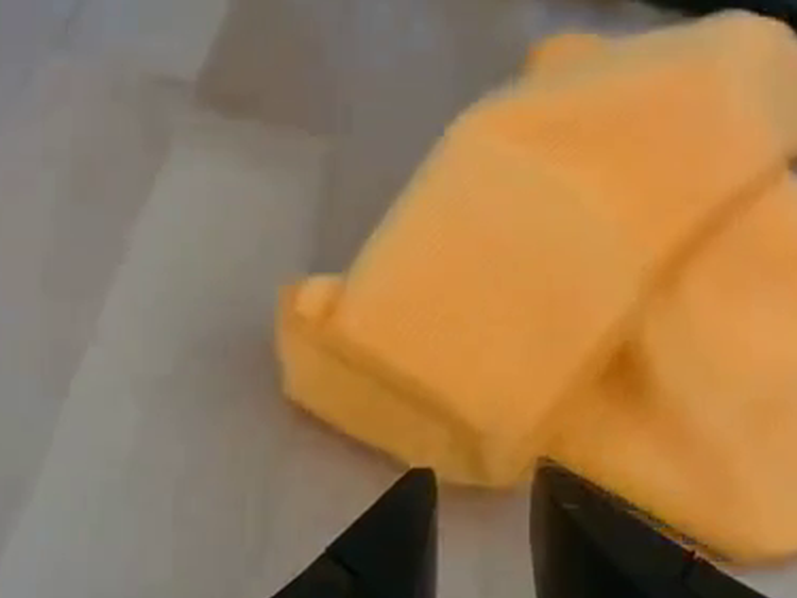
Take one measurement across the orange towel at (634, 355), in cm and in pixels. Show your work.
True size ≈ 15.3 cm
Opposite edges: (474, 107), (765, 557)
Size in the image = √((765 − 474)² + (557 − 107)²) = 536 px
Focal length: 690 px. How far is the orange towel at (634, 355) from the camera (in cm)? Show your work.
Distance = focal length × true size / size in the image = 690 × 15.3 / 536 = 19.7 cm
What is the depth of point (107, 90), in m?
0.223
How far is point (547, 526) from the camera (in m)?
0.089
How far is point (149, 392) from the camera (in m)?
0.159
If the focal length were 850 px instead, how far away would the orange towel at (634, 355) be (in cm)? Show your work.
Distance = focal length × true size / size in the image = 850 × 15.3 / 536 = 24.3 cm
